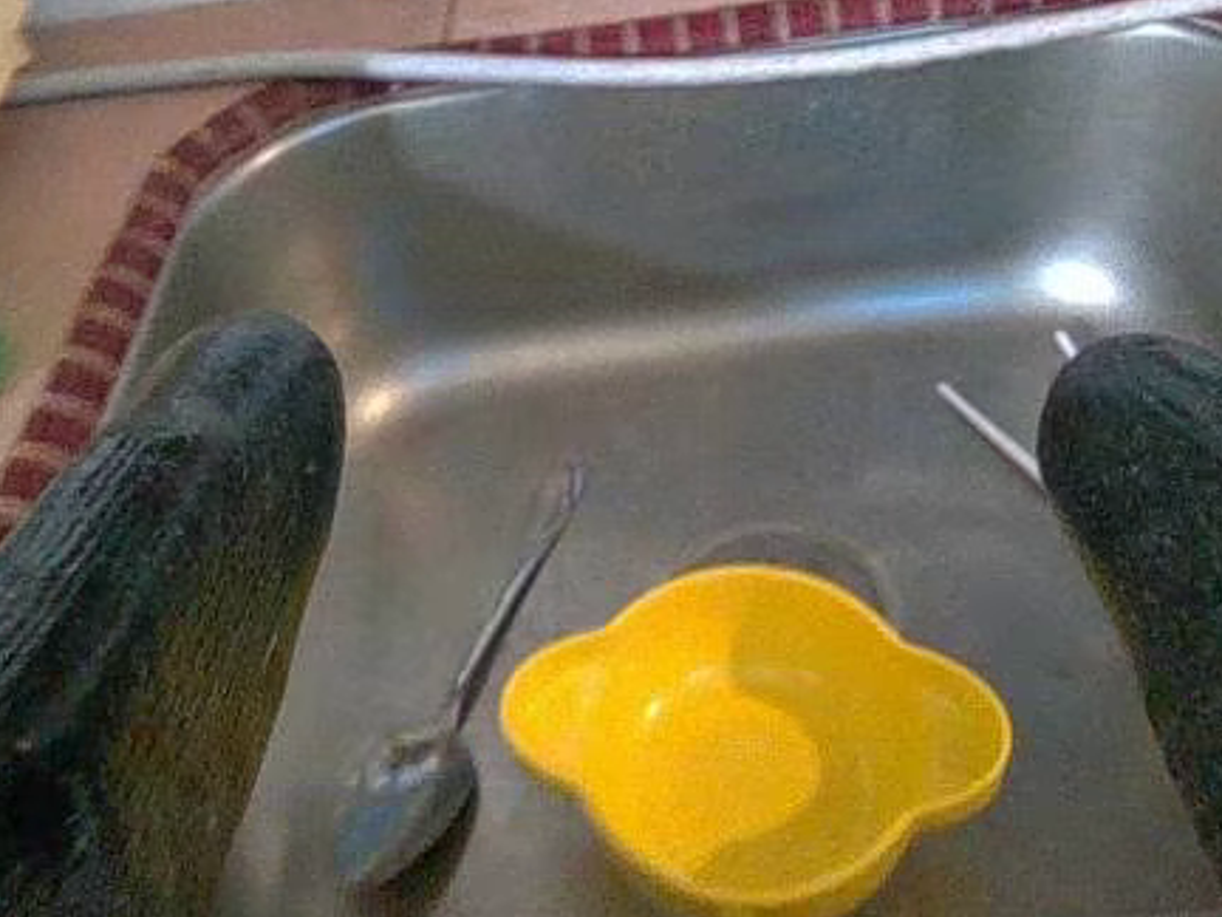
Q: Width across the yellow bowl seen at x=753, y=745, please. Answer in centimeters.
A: 10.9cm.
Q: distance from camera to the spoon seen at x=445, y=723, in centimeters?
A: 40.5cm.
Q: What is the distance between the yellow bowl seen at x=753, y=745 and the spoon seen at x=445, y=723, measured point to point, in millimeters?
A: 112mm.
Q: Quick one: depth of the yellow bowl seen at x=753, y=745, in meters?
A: 0.367m.
